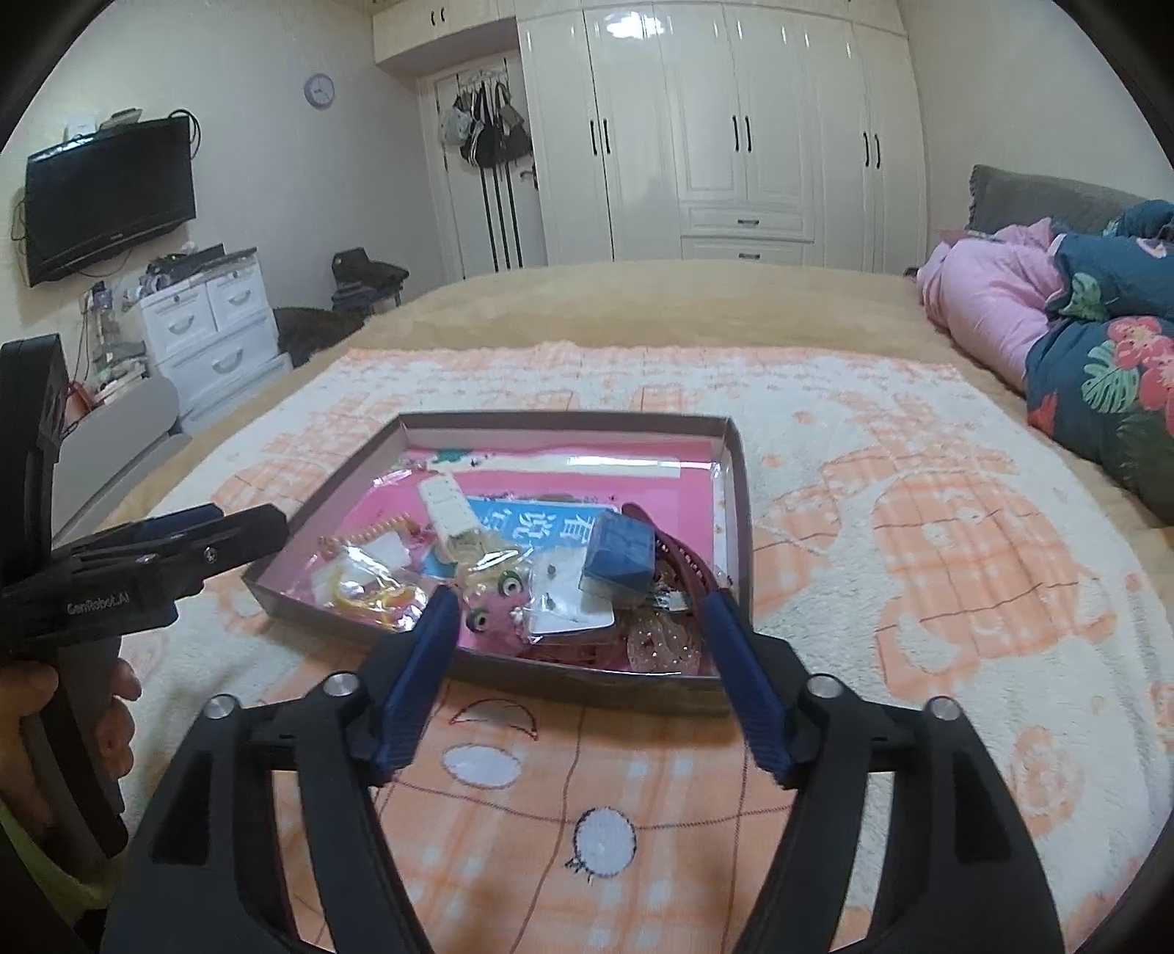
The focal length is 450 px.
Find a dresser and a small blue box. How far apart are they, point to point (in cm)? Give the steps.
Dresser: at (210, 329), depth ≈ 107.0 cm
Small blue box: at (621, 548), depth ≈ 21.5 cm
Offset across the image ≈ 139.5 cm
Depth offset = 107.0 − 21.5 = 85.5 cm
Distance = √(offset across the image² + depth offset²) = √(139.5² + 85.5²) = 163.6 cm
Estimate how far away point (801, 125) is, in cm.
170.1
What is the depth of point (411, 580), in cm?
25.1
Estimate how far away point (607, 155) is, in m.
2.075
